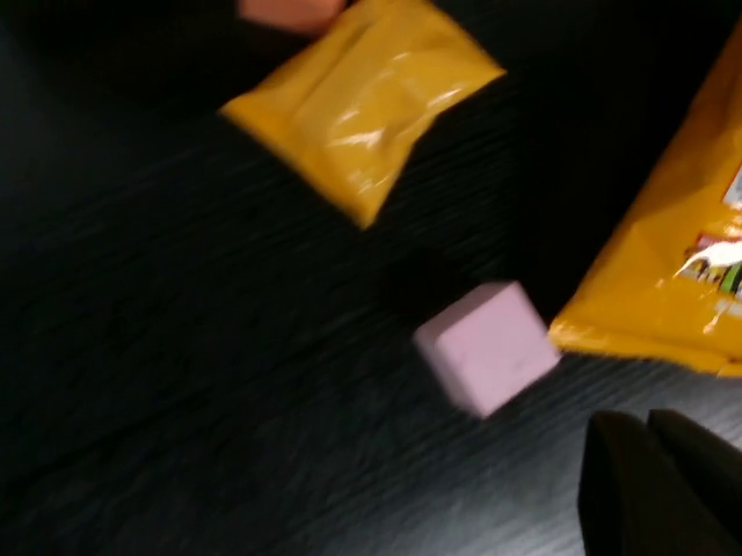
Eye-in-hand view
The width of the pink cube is 4.9 cm.
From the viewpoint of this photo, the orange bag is 27.2 cm away.
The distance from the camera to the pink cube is 26.0 cm.
